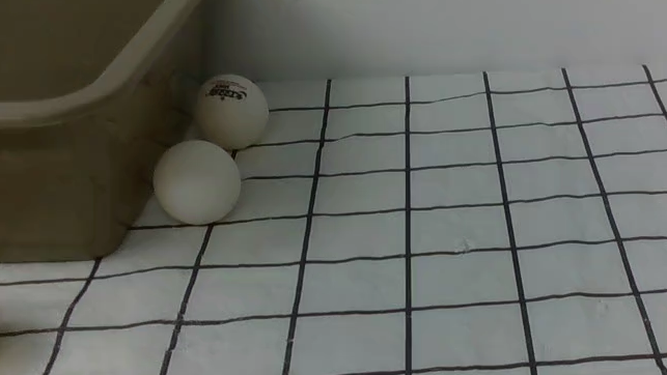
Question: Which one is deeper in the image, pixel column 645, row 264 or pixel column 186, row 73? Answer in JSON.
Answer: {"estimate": "pixel column 186, row 73"}

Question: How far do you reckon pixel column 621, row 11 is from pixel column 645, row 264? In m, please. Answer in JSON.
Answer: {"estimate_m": 0.214}

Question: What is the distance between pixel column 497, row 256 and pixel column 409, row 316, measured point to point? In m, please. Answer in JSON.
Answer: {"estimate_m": 0.056}

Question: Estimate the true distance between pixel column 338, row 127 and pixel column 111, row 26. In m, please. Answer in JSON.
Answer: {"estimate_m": 0.149}

